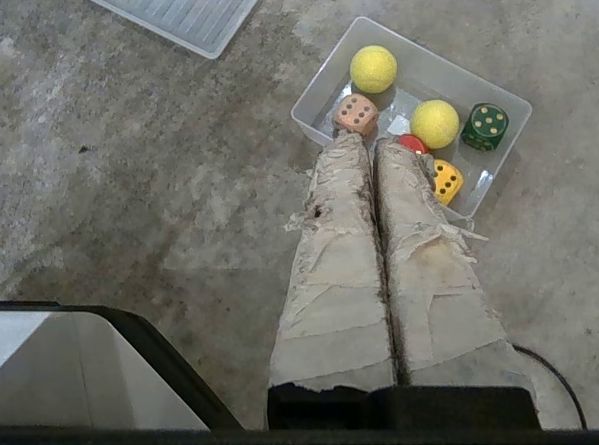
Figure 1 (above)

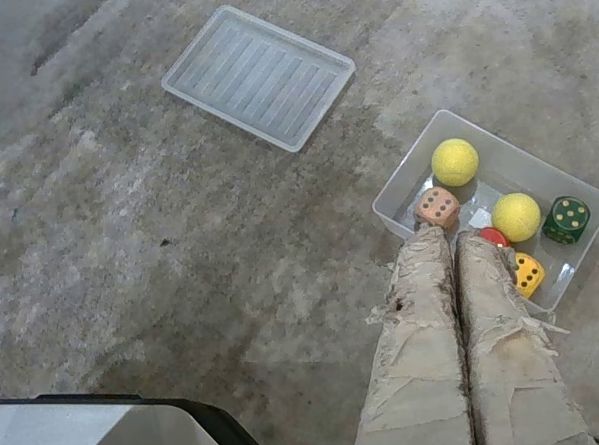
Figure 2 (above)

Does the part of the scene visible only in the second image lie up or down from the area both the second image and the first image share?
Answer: Up
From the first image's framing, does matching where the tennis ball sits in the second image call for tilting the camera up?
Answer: Yes
